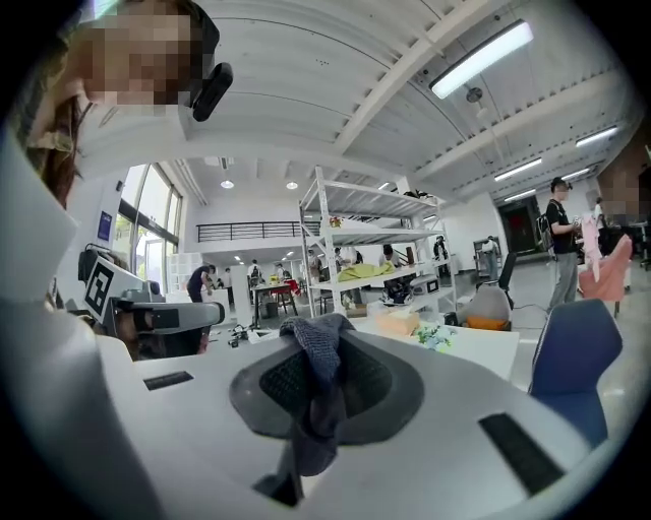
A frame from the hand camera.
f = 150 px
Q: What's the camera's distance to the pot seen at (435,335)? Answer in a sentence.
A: The distance between the lens and the pot seen at (435,335) is 0.35 meters.
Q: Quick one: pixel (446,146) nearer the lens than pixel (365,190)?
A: no
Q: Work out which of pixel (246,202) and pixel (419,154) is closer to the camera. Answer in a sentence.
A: Comparing pixel (246,202) and pixel (419,154), the smaller distance from the camera belongs to pixel (419,154).
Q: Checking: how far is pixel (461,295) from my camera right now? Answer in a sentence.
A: The distance between the lens and pixel (461,295) is 3.02 meters.
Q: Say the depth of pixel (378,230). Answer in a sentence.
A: By my estimate, pixel (378,230) is 1.37 meters from the camera.
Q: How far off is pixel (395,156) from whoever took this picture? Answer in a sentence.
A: The camera's distance to pixel (395,156) comes out to 2.36 meters.
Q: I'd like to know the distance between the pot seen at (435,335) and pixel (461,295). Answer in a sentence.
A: The straight-line distance between the pot seen at (435,335) and pixel (461,295) is 4.07 meters.
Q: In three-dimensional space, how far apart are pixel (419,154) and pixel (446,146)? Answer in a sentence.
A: Going straight from pixel (419,154) to pixel (446,146) covers 0.52 meters.
